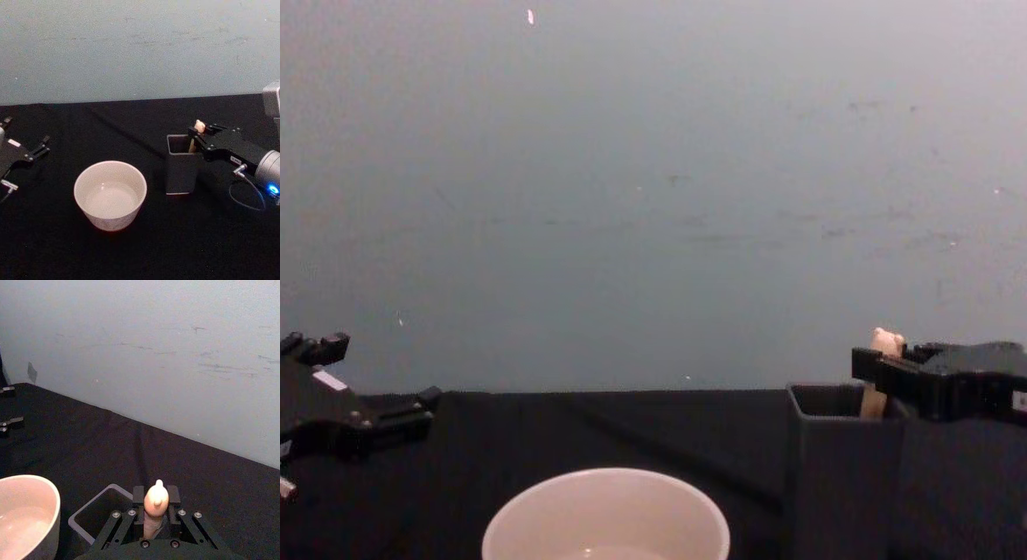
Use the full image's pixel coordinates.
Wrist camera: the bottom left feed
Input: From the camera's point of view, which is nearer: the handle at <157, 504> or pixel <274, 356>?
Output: handle at <157, 504>
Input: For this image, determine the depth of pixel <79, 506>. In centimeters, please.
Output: 34
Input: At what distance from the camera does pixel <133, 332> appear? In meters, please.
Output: 0.46
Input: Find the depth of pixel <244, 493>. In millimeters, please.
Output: 344
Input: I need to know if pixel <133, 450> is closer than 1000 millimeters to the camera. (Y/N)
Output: Y
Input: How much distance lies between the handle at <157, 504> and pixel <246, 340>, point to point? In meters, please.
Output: 0.30
